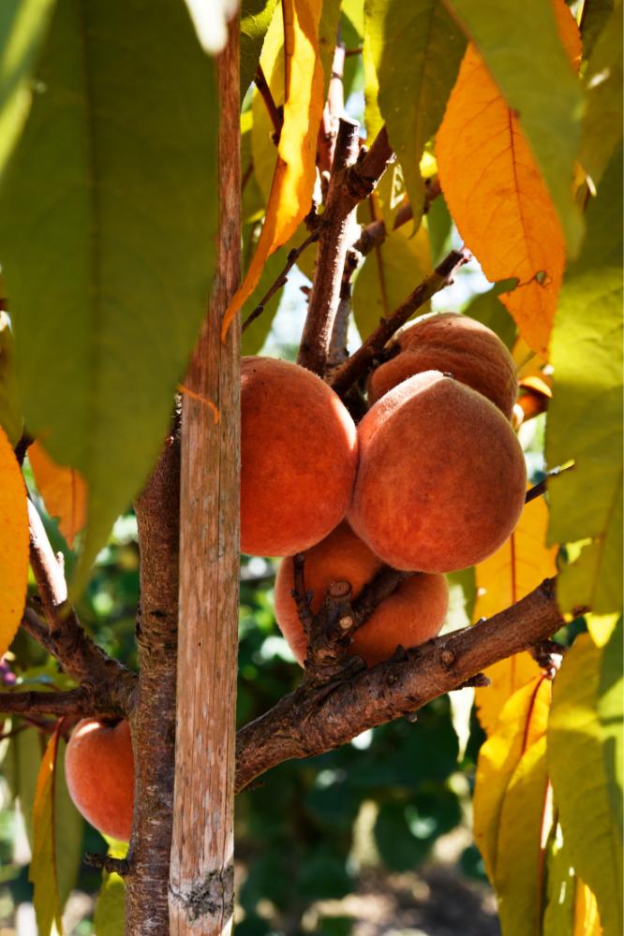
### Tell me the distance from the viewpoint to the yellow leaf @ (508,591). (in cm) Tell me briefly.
The yellow leaf @ (508,591) has a depth from the camera of 67.7 cm.

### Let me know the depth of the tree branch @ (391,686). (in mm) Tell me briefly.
The z-distance from the camera to the tree branch @ (391,686) is 533 mm.

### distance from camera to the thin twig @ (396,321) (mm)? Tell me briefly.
The distance between the lens and the thin twig @ (396,321) is 592 mm.

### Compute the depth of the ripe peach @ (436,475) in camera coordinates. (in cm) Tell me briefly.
The ripe peach @ (436,475) lies at roughly 53.2 cm from the camera.

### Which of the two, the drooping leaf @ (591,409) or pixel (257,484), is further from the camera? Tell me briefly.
Looking at the drooping leaf @ (591,409) and pixel (257,484), the one further back is pixel (257,484).

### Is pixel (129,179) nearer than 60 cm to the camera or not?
Yes.

